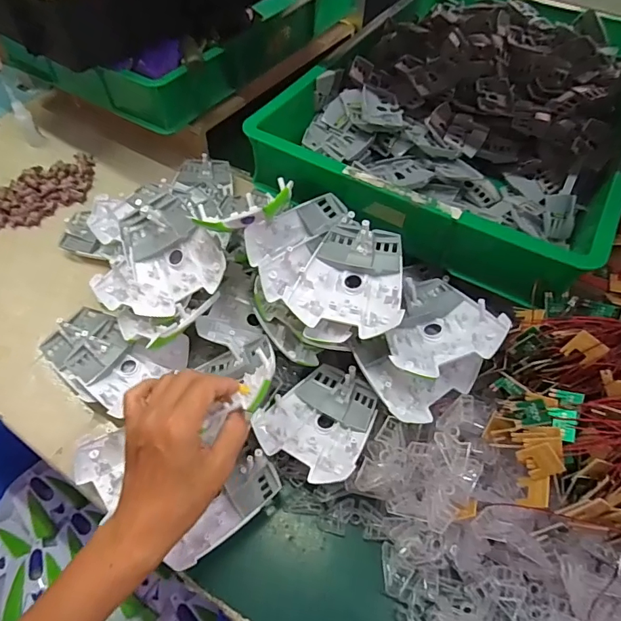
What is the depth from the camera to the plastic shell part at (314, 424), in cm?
41.9
